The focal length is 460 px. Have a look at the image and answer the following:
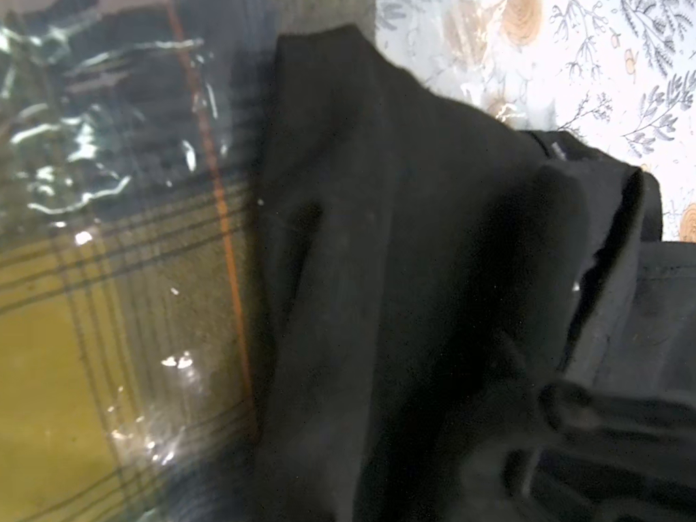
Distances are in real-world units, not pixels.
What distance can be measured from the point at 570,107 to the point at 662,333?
0.380 ft

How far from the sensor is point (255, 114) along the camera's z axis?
9.6 cm

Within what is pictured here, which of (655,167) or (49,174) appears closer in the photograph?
(49,174)

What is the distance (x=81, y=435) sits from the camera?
0.080 m

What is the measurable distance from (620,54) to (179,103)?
0.299 m

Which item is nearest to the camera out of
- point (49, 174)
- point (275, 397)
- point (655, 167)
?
point (49, 174)

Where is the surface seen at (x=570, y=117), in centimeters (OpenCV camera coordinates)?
(11.3, -7.0, 27.1)

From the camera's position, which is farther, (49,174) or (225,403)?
(225,403)

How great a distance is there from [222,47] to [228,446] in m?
0.082

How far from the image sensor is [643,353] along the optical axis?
0.788 ft

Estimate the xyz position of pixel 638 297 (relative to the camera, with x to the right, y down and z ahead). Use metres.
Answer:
(0.129, 0.017, 0.235)

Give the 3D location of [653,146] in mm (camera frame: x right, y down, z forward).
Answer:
(184, -65, 327)

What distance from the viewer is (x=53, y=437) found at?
7.6cm

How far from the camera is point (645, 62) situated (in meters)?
0.323

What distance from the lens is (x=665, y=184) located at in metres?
0.338

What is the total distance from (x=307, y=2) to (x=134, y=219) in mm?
60

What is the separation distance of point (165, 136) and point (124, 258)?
0.023 meters

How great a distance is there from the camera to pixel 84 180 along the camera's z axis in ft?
0.245

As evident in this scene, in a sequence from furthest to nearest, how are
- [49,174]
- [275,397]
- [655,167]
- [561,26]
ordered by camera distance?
[655,167] > [561,26] > [275,397] > [49,174]

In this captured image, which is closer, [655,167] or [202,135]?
[202,135]

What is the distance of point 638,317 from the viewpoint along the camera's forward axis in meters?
0.236

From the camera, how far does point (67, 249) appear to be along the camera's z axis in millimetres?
74

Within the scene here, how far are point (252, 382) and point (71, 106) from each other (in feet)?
0.216
